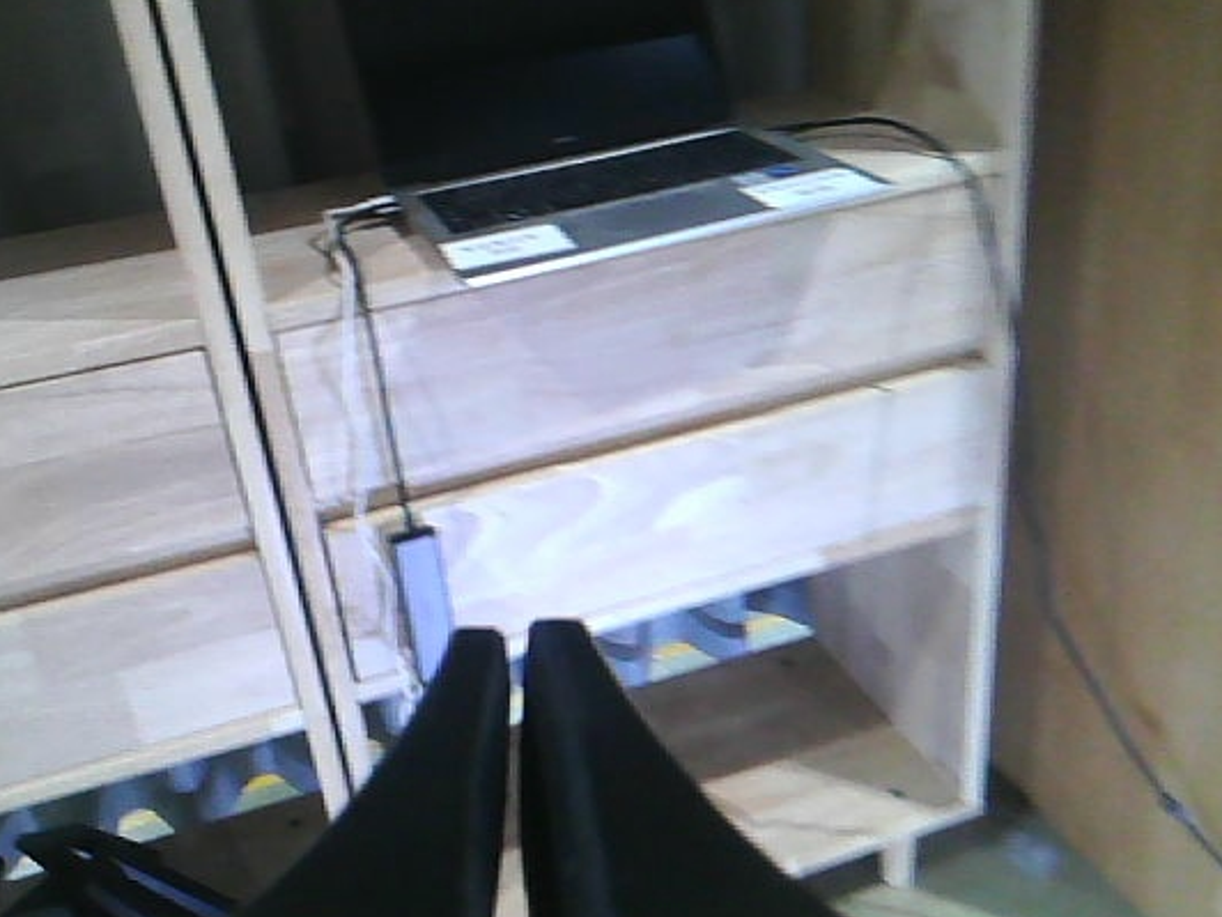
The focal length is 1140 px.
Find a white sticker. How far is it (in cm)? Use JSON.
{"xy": [529, 242], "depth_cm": 75.3}
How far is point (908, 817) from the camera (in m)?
1.140
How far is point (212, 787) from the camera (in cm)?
128.3
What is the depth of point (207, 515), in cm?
77.6
